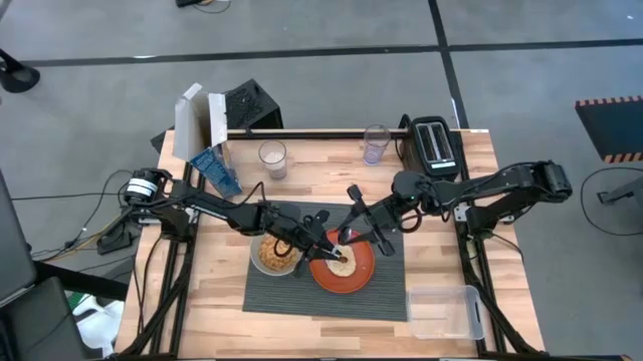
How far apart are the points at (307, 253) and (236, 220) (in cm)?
19.2
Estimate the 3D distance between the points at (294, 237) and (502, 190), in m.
0.481
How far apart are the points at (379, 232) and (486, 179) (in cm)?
26.1
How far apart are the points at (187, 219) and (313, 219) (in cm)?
40.2
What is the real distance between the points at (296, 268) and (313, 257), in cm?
5.4
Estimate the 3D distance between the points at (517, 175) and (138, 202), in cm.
79.8
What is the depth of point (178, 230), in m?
0.888
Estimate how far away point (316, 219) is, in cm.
77.9
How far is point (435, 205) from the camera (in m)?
0.724
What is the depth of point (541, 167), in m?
0.703
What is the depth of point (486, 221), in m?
0.872
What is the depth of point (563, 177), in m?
0.676
